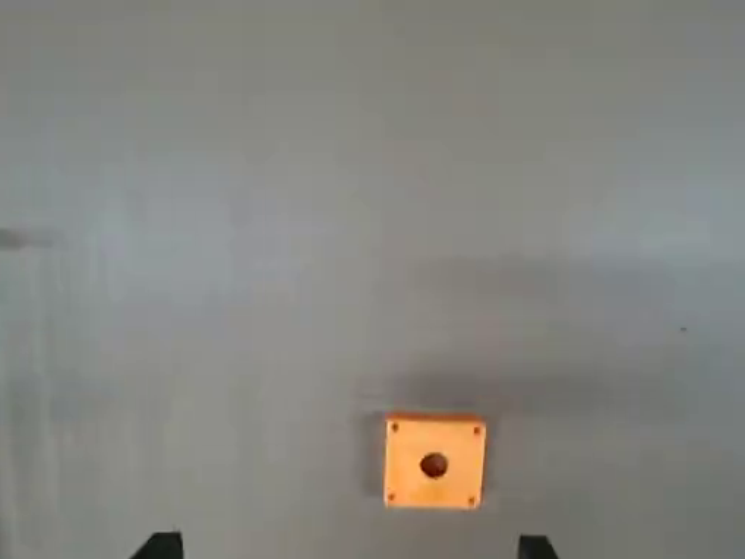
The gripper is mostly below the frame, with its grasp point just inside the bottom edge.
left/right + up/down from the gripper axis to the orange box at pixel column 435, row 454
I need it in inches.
1.7 to the right and 2.5 down

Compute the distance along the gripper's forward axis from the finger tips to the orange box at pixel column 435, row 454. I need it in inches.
11.7

